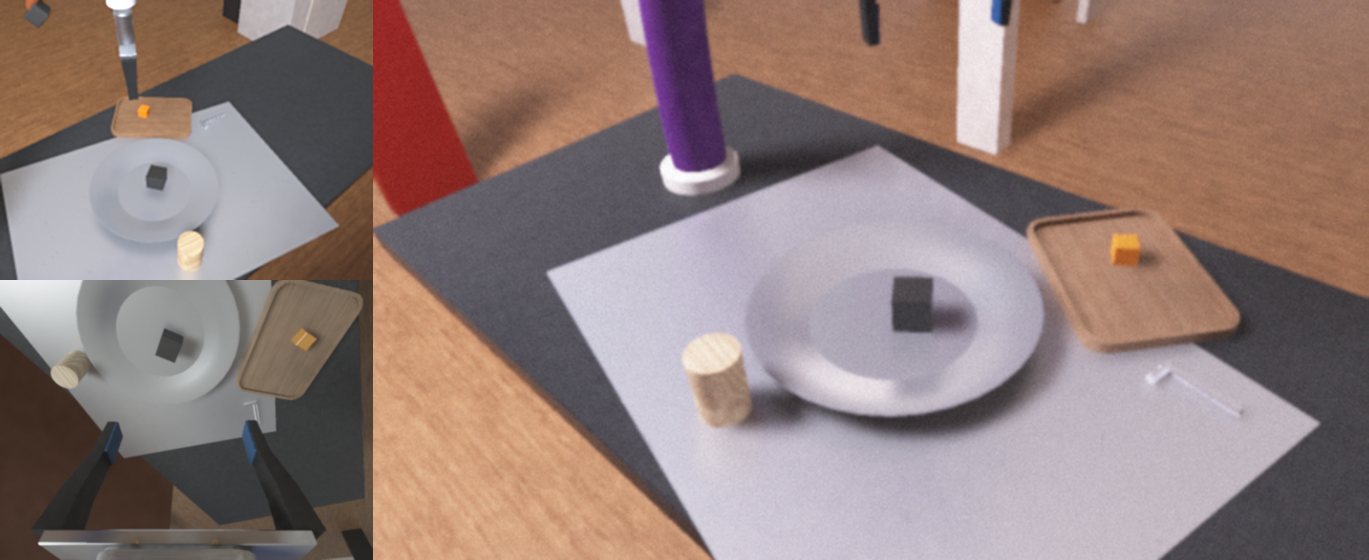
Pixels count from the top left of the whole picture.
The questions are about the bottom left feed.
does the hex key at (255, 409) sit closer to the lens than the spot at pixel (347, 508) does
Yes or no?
Yes
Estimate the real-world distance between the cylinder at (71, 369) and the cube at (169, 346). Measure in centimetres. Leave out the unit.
16.5
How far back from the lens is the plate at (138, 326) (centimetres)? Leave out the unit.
33.8
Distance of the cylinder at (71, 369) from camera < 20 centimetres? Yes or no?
No
